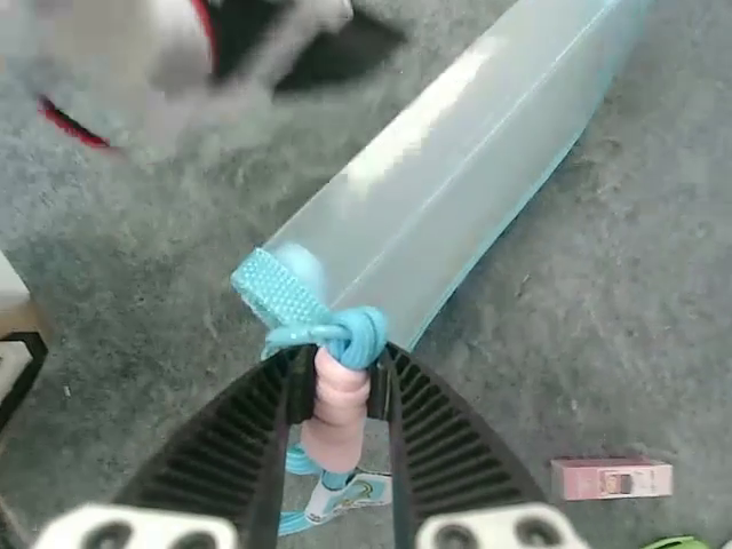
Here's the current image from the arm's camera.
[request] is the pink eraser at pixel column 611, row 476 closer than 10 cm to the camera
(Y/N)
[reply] N
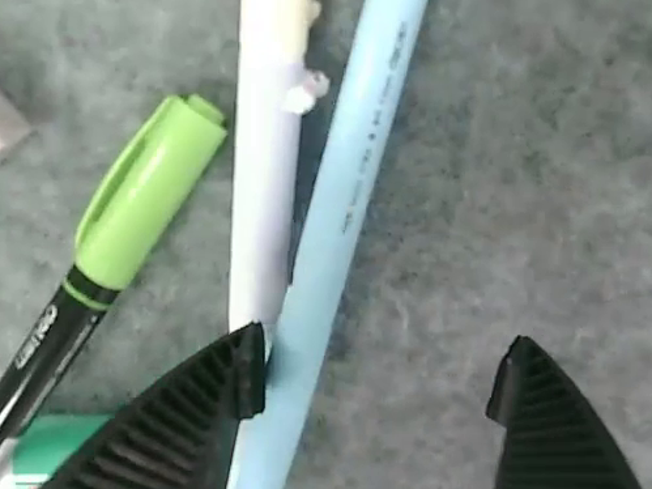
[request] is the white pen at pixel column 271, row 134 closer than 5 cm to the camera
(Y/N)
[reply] N
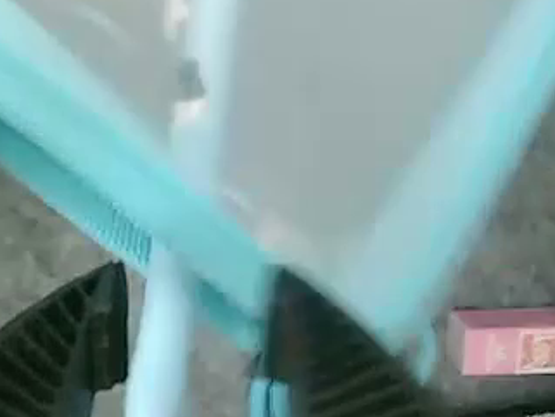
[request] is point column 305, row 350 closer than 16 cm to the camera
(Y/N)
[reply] Y
